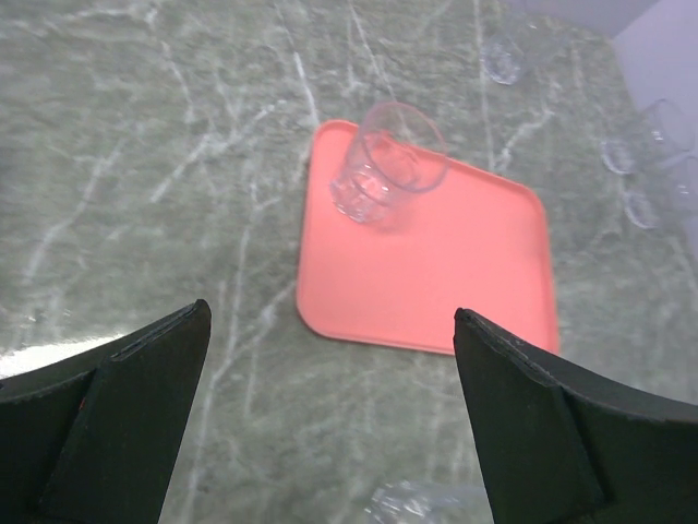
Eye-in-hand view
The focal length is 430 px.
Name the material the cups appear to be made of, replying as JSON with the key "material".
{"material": "clear plastic or glass"}
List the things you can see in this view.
Clear cups, flat pinkish-red tray, marbled surface, dark gripper fingers
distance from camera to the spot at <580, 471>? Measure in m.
0.07m
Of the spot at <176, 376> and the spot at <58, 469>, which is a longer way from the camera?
the spot at <176, 376>
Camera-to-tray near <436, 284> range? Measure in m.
0.44m
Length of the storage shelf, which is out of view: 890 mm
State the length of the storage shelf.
890 mm
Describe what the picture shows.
Two dark gripper fingers reach over a grey-green marbled surface where a clear cup rests on a flat pinkish-red tray, with more clear items around it.
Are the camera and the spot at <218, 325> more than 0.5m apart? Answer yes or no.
no
